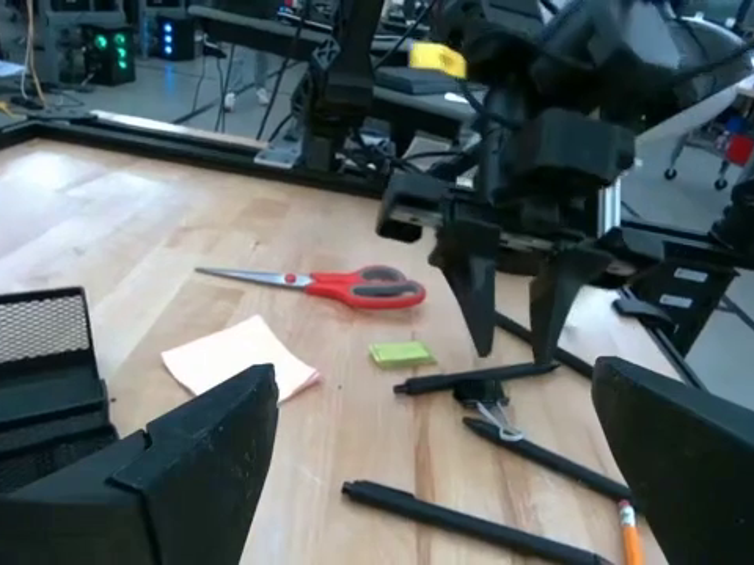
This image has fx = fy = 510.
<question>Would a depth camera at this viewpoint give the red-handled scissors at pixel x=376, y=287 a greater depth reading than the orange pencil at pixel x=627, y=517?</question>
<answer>Yes</answer>
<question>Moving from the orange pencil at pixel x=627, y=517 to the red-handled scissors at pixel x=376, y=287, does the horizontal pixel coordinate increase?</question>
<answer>No</answer>
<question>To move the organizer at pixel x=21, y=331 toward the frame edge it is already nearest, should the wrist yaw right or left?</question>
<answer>Right</answer>
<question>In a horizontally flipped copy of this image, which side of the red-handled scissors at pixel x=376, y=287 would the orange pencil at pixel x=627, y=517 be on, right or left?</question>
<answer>Left</answer>
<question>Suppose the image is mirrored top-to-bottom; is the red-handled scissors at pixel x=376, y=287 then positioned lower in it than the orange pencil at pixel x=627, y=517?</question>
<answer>Yes</answer>
